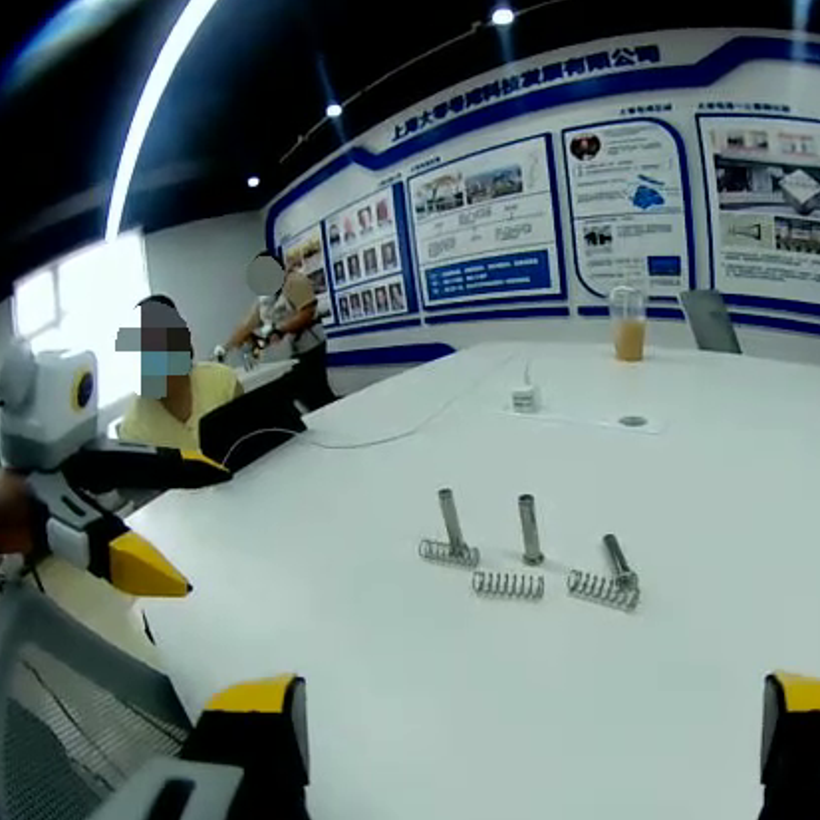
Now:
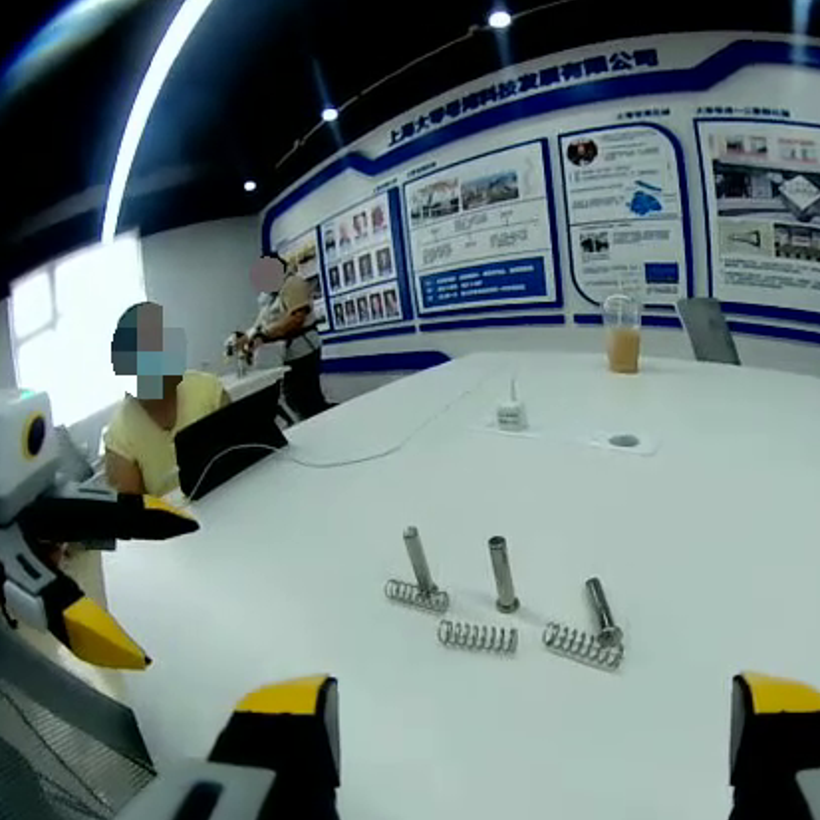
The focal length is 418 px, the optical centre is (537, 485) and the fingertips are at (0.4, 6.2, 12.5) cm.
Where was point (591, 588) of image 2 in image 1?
[607, 543]
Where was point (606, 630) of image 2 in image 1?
[623, 575]
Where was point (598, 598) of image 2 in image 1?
[614, 551]
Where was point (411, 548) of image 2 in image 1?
[445, 508]
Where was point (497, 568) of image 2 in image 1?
[525, 525]
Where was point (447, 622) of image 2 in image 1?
[480, 573]
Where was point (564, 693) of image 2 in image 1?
[587, 635]
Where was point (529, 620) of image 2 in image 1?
[553, 570]
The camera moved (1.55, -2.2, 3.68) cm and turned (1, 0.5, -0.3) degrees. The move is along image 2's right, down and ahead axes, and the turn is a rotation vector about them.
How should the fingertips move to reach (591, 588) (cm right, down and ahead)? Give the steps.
Match in image 1: (607, 543)
Lens distortion: too large to triangulate
Estimated depth ≈ 28.9 cm
Right of the camera ≈ 3.8 cm
Down from the camera ≈ 7.4 cm
From the fingertips = (right, down, depth) − fingertips = (3.8, 7.4, 28.9) − (0.4, 6.2, 12.5) = (3.4, 1.2, 16.4) cm
Is that point where the fingertips would close? no
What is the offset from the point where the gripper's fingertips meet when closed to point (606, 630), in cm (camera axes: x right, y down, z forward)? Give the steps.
Match in image 1: (623, 575)
Lens distortion: too large to triangulate
Estimated depth ≈ 24.8 cm
Right of the camera ≈ 4.3 cm
Down from the camera ≈ 9.1 cm
From the fingertips = (right, down, depth) − fingertips = (4.3, 9.1, 24.8) − (0.4, 6.2, 12.5) = (3.9, 2.9, 12.3) cm
Is that point where the fingertips would close? no
